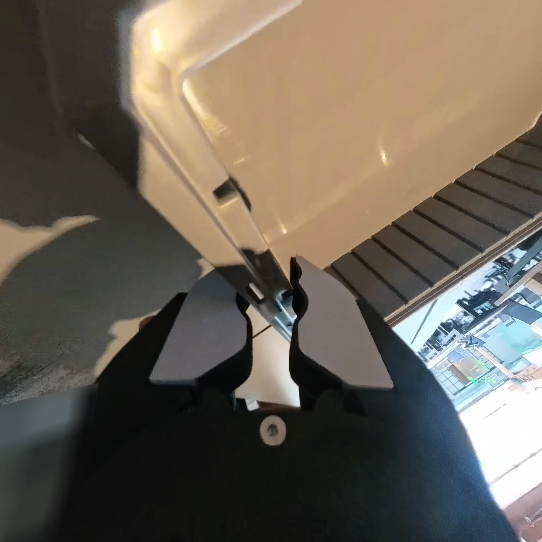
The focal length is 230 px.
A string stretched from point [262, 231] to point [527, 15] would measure 10.3 inches.
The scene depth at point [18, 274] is 5.5 inches.
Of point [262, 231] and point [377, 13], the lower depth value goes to point [377, 13].
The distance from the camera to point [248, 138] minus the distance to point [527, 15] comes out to -1.3 inches.
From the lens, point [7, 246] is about 5.0 inches away.
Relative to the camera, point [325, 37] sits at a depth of 4.7 inches.
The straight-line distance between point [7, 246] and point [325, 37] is 8.2 inches.
